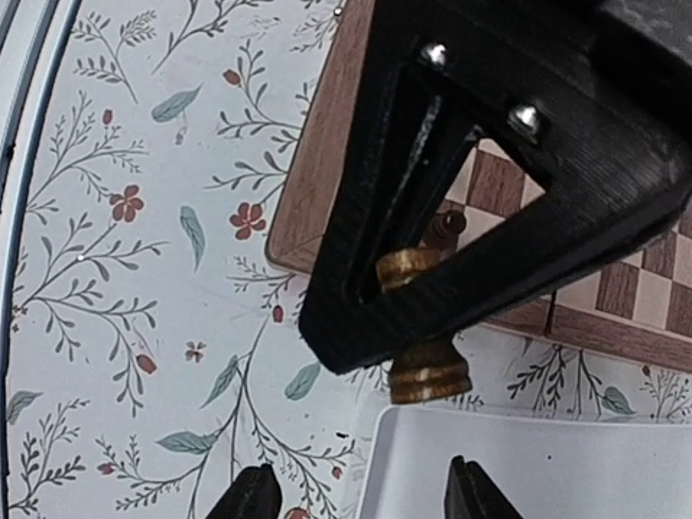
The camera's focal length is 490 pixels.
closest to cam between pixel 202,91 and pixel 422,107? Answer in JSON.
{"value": "pixel 422,107"}

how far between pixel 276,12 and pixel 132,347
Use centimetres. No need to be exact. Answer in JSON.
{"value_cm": 20}

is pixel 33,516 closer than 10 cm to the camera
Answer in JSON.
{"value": false}

